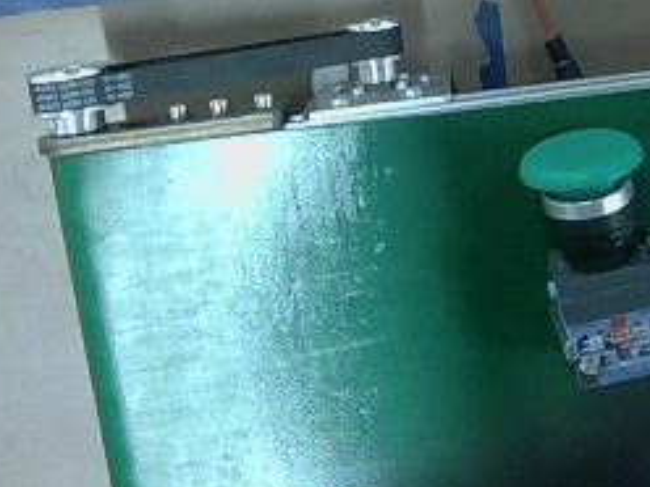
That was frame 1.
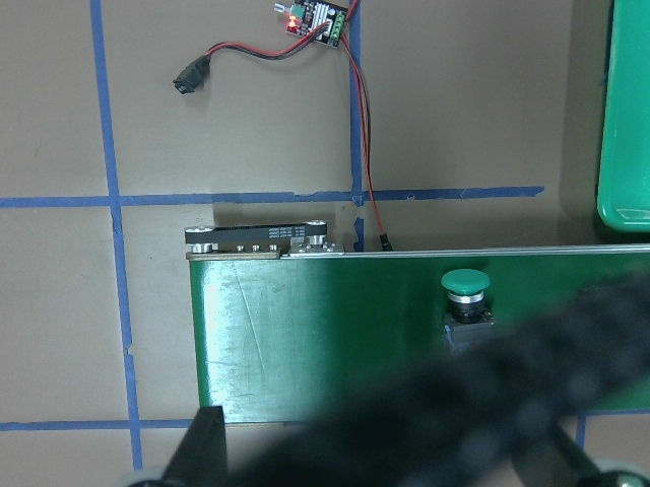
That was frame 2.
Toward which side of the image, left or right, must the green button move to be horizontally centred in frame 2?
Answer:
left
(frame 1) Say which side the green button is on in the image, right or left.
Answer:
right
